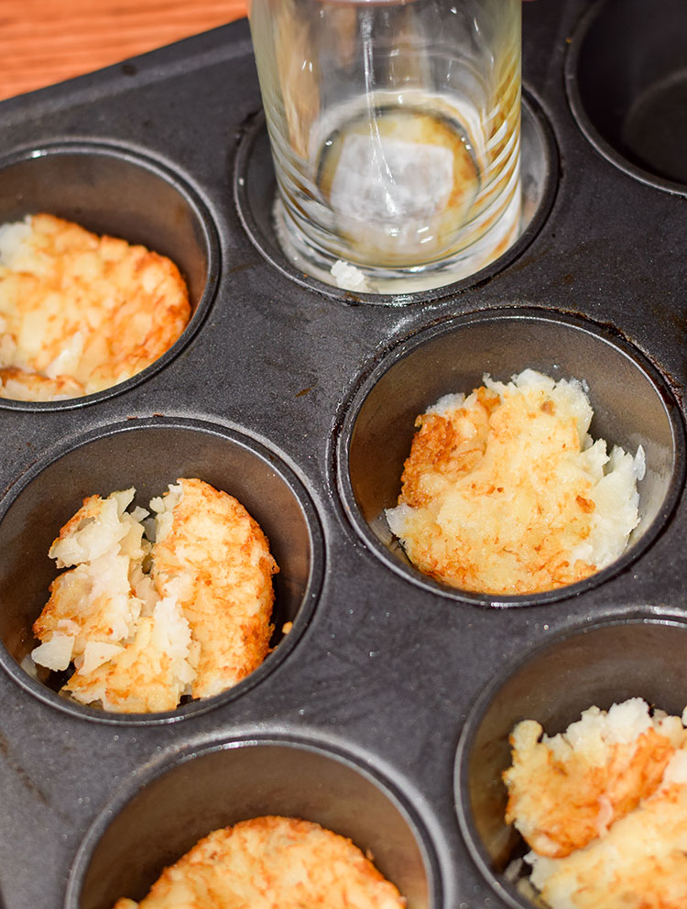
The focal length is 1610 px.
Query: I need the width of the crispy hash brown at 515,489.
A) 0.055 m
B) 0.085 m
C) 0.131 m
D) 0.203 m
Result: A)
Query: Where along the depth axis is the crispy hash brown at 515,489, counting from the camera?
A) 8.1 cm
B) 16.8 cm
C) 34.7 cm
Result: C)
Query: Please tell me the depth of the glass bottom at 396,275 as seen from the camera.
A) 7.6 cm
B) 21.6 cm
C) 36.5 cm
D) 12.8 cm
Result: C)
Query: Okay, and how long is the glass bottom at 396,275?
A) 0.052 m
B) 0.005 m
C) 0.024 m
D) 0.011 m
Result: A)
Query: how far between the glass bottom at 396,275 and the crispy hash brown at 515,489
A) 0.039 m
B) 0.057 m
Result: B)
